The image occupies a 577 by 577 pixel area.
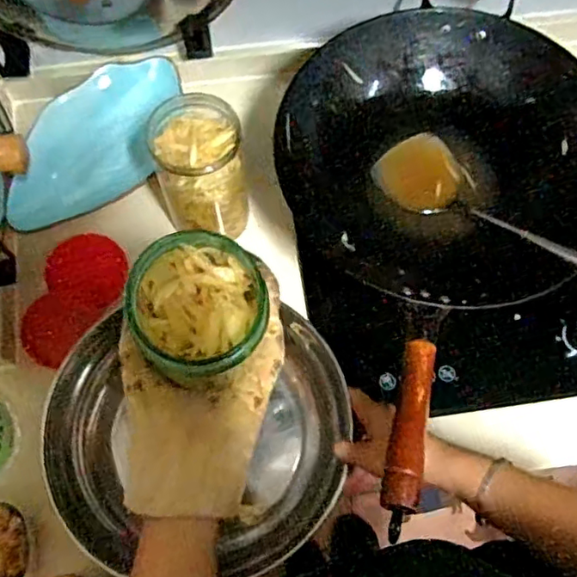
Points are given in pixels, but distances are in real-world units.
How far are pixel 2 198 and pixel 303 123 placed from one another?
1.145 ft

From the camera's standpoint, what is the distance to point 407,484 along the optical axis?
0.429 metres

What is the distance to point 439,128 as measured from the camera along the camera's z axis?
0.703 m

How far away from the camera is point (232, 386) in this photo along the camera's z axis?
49.0 cm

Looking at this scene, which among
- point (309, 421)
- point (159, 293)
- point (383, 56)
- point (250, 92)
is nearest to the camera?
point (159, 293)

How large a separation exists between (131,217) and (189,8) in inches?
10.37

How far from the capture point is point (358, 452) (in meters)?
0.538

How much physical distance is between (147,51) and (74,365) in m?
0.444

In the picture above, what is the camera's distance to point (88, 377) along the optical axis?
60.0cm

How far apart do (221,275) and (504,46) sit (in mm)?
492

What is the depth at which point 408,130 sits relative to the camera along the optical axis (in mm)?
691

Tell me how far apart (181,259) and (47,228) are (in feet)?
1.237

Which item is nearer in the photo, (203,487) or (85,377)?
(203,487)

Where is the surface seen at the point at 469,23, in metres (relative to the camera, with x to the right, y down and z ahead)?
(0.205, -0.295, 0.674)

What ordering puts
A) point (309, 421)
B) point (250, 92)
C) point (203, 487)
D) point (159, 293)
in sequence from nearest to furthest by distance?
1. point (159, 293)
2. point (203, 487)
3. point (309, 421)
4. point (250, 92)

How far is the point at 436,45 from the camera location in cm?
69.2

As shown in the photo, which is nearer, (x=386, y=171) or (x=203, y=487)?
(x=203, y=487)

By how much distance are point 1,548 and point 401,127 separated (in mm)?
633

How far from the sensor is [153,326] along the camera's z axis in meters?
0.376

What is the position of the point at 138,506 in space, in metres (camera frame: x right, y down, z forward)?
(-0.122, 0.178, 0.446)

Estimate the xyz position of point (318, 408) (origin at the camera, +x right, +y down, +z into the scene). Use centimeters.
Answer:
(3.3, 13.3, 61.1)

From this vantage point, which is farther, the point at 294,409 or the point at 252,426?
the point at 294,409

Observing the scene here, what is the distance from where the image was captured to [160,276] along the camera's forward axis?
38.9 centimetres
